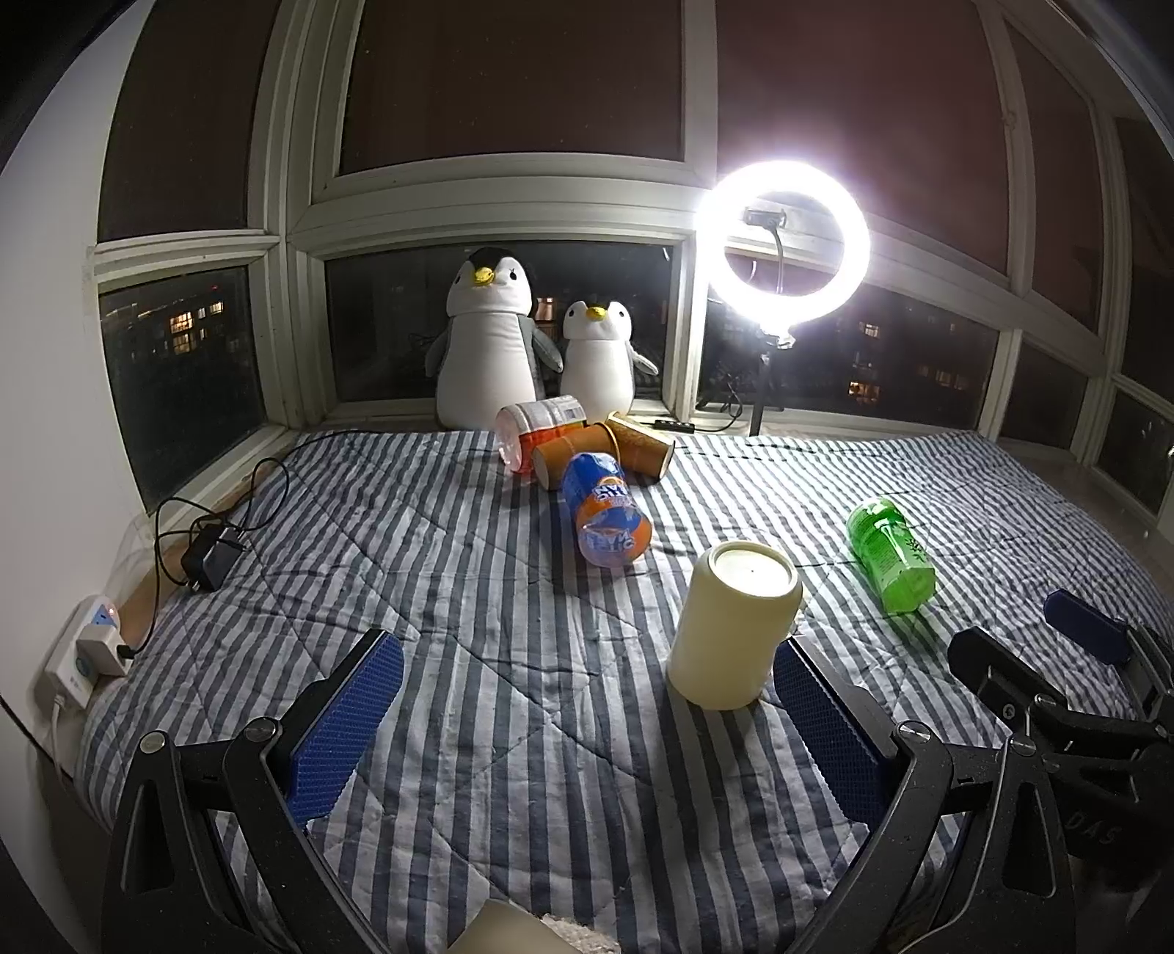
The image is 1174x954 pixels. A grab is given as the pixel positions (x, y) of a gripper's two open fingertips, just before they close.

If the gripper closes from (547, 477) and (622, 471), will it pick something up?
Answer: No

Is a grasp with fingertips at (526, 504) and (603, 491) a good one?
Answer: No

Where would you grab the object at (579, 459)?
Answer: [[558, 505], [635, 492]]

